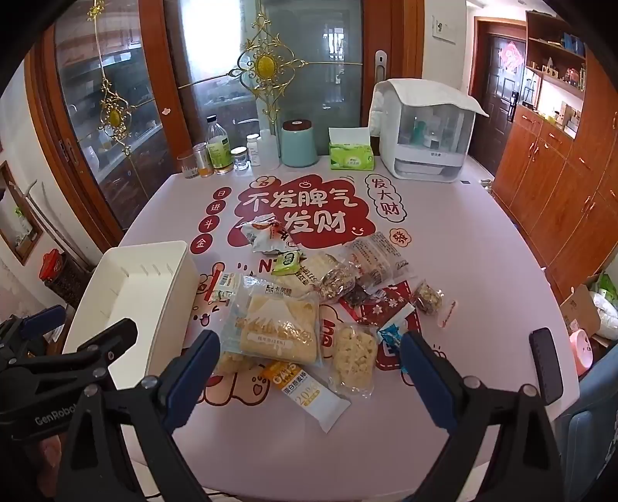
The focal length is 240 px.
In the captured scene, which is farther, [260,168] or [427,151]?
[260,168]

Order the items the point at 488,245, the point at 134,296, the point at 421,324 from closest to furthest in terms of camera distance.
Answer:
the point at 421,324 → the point at 134,296 → the point at 488,245

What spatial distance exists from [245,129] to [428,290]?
723mm

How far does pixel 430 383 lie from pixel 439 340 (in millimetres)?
304

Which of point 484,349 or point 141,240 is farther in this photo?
point 141,240

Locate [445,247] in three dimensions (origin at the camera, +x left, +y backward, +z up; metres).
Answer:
(-0.293, -0.450, 0.039)

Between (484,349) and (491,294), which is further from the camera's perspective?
(491,294)

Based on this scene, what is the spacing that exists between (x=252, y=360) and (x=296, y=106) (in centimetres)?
71.8

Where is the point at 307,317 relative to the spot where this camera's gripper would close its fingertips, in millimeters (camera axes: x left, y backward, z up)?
(4, -203, -38)

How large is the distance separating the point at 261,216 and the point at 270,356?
34.0 centimetres

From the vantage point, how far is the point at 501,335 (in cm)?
31.0

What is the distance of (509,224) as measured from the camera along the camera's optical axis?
1.614 ft

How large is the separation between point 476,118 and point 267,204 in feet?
11.056

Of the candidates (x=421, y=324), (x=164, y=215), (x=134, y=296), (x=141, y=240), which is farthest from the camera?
(x=164, y=215)

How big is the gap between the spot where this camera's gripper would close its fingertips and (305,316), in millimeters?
206

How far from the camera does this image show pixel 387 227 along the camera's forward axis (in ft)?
1.618

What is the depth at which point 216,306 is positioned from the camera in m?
0.387

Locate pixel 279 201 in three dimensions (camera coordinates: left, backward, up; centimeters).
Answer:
(7.7, -56.9, 15.8)

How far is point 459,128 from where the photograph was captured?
47.7cm

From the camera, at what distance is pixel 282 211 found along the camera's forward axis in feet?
1.785

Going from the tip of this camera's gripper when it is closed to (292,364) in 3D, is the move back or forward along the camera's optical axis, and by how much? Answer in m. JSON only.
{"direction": "forward", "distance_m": 0.174}

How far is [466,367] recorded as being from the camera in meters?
0.289

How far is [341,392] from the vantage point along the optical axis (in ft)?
0.946

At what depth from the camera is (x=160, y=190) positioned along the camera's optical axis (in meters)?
0.679

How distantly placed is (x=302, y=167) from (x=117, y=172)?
857 mm

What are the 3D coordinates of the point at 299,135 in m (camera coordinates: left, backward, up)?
(0.030, -0.599, 0.369)

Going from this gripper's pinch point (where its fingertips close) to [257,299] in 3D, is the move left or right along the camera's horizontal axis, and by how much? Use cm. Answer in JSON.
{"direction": "left", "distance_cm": 7.7}
